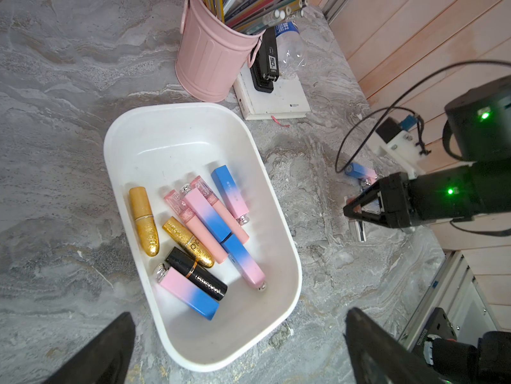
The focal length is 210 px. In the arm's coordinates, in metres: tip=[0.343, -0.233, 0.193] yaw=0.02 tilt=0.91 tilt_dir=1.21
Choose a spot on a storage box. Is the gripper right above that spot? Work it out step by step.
Storage box: pixel (171, 109)
Going straight down, the gripper lands at: (177, 297)
Offset right in the picture ≈ -0.032 m
Offset up in the picture ≈ 0.180 m
Picture right, in the arm's axes = (cos(yaw), sin(yaw)) = (cos(0.02), sin(0.02)) = (1.000, 0.020)
Picture up, in the arm's axes = (-sin(yaw), cos(yaw)) = (-0.020, 1.000)
Move = offset right * picture right + offset up * picture up = -0.032 * (1.000, 0.020) + 0.180 * (-0.020, 1.000) = (-0.036, 0.179) m
Target = tip + move = (0.343, -0.233) + (-0.036, 0.179) = (0.307, -0.054) m
Length of the move = sqrt((-0.036)^2 + 0.179^2) = 0.183 m
Lined up (within 0.02 m)? 0.183 >= 0.02, so no
